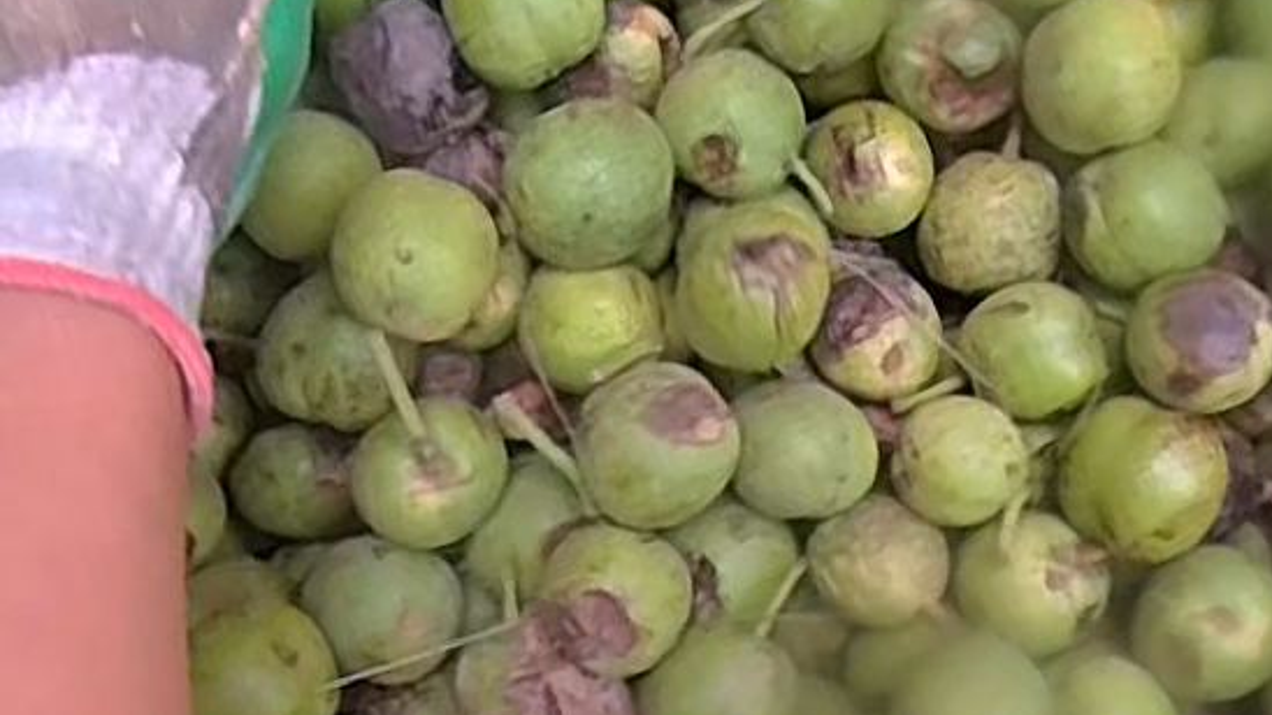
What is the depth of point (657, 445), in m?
0.403
